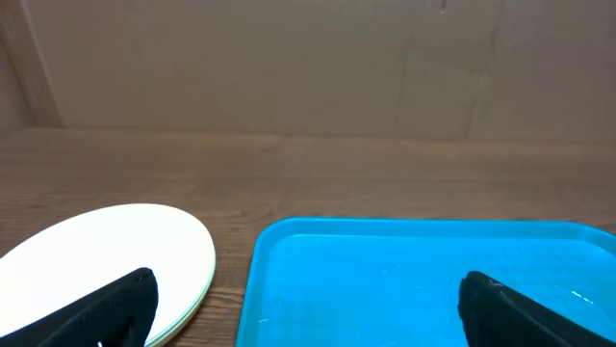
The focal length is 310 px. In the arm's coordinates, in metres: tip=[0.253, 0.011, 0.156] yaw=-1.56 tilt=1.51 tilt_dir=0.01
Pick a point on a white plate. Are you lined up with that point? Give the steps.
White plate: at (118, 239)
Spot straight below the gripper: below the picture
Error right in the picture ≈ -0.198 m
Error up in the picture ≈ 0.187 m
Picture right, in the arm's axes = (cos(yaw), sin(yaw)) = (cos(-1.56), sin(-1.56)) = (0.011, -1.000)
Picture up, in the arm's axes = (-sin(yaw), cos(yaw)) = (1.000, 0.011)
Move = error right × picture right + error up × picture up = -0.198 × (0.011, -1.000) + 0.187 × (1.000, 0.011) = (0.185, 0.200) m
Goal = tip + move = (0.253, 0.011) + (0.185, 0.200) = (0.438, 0.211) m
Length of the move = √(0.185² + 0.200²) = 0.272 m
Lined up (within 0.02 m)? 0.272 ≥ 0.02, so no
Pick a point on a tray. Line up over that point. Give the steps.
Tray: at (353, 280)
Spot straight below the gripper: below the picture
Error right in the picture ≈ 0.051 m
Error up in the picture ≈ 0.149 m
Picture right, in the arm's axes = (cos(yaw), sin(yaw)) = (cos(-1.56), sin(-1.56)) = (0.011, -1.000)
Picture up, in the arm's axes = (-sin(yaw), cos(yaw)) = (1.000, 0.011)
Move = error right × picture right + error up × picture up = 0.051 × (0.011, -1.000) + 0.149 × (1.000, 0.011) = (0.150, -0.049) m
Goal = tip + move = (0.253, 0.011) + (0.150, -0.049) = (0.403, -0.038) m
Length of the move = √(0.150² + (-0.049)²) = 0.158 m
Lined up before moving (within 0.02 m)? 0.158 ≥ 0.02, so no
